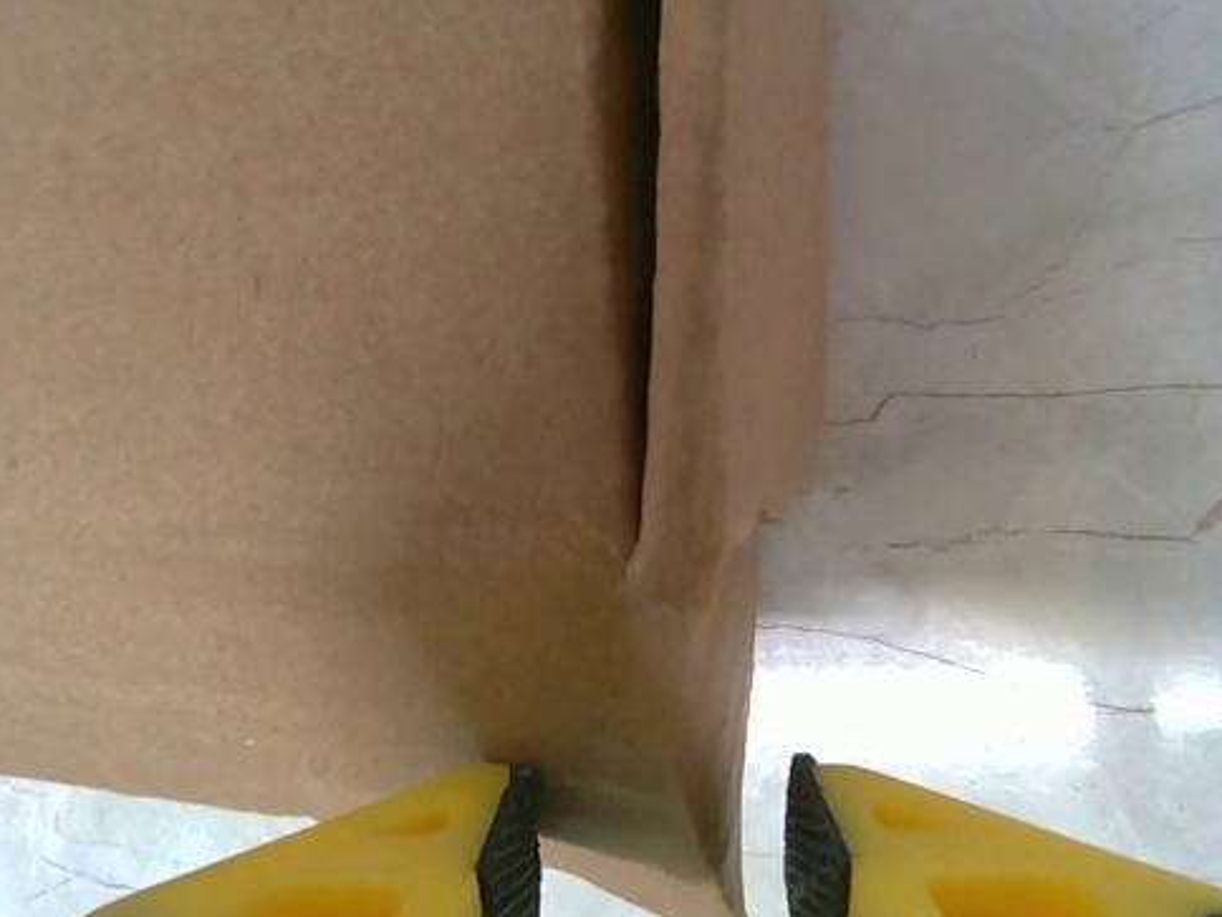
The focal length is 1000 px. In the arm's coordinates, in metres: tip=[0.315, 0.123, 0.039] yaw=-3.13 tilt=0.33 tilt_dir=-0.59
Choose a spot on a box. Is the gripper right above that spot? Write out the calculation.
Box: pixel (236, 289)
Where the gripper would land: (671, 802)
Offset right in the image ≈ -0.042 m
Offset up in the image ≈ 0.048 m
Image right, in the arm's axes = (cos(yaw), sin(yaw)) = (cos(-3.13), sin(-3.13)) = (-1.000, -0.012)
Image up, in the arm's axes = (-sin(yaw), cos(yaw)) = (0.012, -1.000)
Move = offset right * image right + offset up * image up = -0.042 * (-1.000, -0.012) + 0.048 * (0.012, -1.000) = (0.043, -0.047) m
New position = tip + move = (0.315, 0.123) + (0.043, -0.047) = (0.358, 0.076) m
Distance to move = sqrt(0.043^2 + (-0.047)^2) = 0.064 m
Lined up (within 0.02 m)? 0.064 >= 0.02, so no
